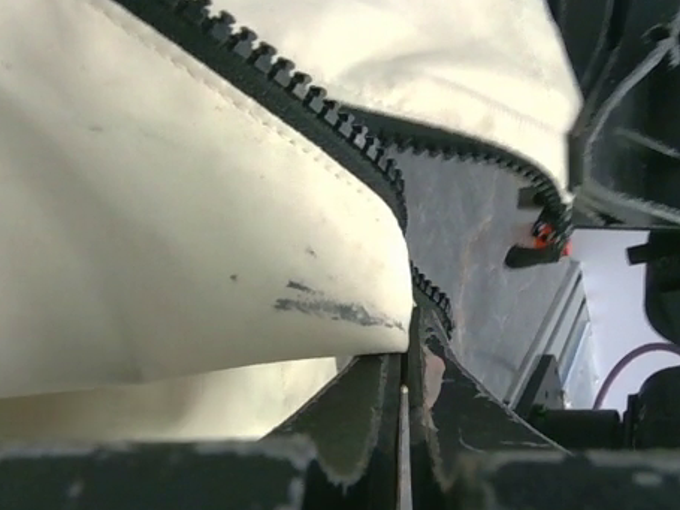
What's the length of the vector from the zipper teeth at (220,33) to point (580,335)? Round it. 25 in.
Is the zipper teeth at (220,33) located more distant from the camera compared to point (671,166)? No.
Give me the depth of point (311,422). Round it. 3 in.
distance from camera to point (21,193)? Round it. 4 in.
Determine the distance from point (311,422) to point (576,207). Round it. 5 in.
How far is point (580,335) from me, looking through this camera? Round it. 26 in.
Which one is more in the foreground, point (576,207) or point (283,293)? Point (283,293).
